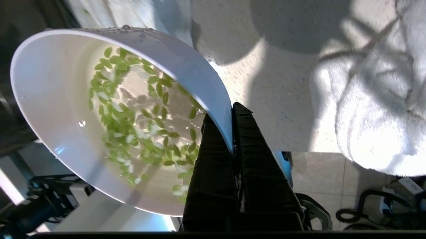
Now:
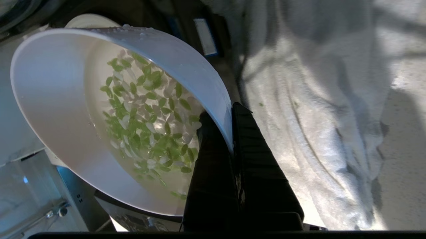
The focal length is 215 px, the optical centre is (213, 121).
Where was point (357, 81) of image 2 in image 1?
out of view
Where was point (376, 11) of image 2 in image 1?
out of view
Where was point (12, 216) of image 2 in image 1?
out of view
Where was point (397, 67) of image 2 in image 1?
out of view
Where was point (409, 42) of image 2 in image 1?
out of view
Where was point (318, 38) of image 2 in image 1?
out of view
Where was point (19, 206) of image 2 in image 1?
out of view
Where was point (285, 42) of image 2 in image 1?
out of view
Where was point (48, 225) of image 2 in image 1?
out of view
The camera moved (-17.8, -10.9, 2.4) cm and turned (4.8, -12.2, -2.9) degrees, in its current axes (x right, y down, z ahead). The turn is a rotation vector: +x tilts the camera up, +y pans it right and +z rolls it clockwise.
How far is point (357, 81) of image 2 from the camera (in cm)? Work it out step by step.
Same point in image 1: out of view, so can't triangulate
Depth by eye ≈ 25.0 cm
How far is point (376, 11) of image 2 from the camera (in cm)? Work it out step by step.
Same point in image 1: out of view, so can't triangulate
Depth by eye ≈ 22.1 cm
